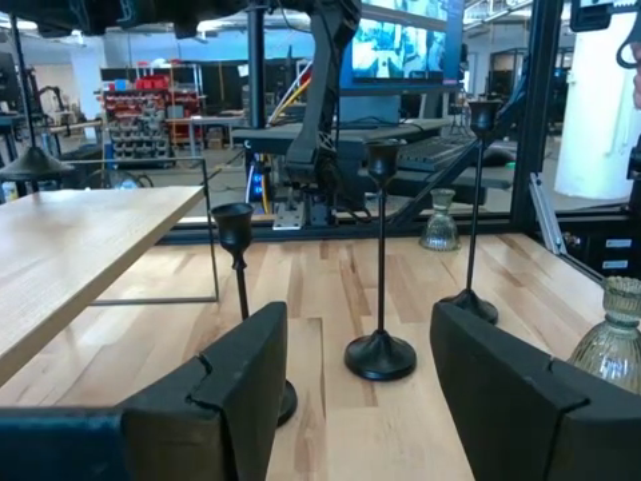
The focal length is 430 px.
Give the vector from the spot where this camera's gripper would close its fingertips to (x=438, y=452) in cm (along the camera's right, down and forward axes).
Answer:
(7.8, 13.8, 20.9)

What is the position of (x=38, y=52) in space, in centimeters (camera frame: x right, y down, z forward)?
(-203.3, -135.0, 309.5)

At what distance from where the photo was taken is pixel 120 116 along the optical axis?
3156mm

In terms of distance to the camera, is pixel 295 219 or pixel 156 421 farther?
pixel 295 219

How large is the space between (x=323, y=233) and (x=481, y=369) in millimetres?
630

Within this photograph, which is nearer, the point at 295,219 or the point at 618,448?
the point at 618,448

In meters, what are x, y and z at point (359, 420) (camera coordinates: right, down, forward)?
(0.032, 0.145, 0.348)

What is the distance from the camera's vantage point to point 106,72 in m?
3.122

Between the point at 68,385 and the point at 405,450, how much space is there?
295mm

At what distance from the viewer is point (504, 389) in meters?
0.071

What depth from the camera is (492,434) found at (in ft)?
0.249

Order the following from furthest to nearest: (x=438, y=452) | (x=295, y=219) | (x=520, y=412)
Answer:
(x=295, y=219), (x=438, y=452), (x=520, y=412)

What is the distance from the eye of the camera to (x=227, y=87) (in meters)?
3.337

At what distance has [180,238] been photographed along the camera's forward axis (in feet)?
2.288

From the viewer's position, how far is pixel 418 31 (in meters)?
0.956

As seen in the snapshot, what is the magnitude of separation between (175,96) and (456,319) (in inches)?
138.98

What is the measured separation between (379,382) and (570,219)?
62.4 cm

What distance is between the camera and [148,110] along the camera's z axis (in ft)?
10.457

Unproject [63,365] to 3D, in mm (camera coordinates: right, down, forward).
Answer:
(-241, 117, 401)

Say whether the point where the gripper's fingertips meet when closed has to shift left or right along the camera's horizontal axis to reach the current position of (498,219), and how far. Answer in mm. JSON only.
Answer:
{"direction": "right", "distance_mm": 305}

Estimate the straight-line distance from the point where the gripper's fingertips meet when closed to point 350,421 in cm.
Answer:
26.8

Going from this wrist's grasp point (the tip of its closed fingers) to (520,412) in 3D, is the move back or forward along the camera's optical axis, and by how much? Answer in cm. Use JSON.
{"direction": "back", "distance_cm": 4.2}

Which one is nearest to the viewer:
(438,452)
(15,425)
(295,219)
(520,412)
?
(15,425)

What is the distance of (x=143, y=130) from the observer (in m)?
3.211

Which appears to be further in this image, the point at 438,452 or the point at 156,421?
the point at 438,452

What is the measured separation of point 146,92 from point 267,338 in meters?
3.488

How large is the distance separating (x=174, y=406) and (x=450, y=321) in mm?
60
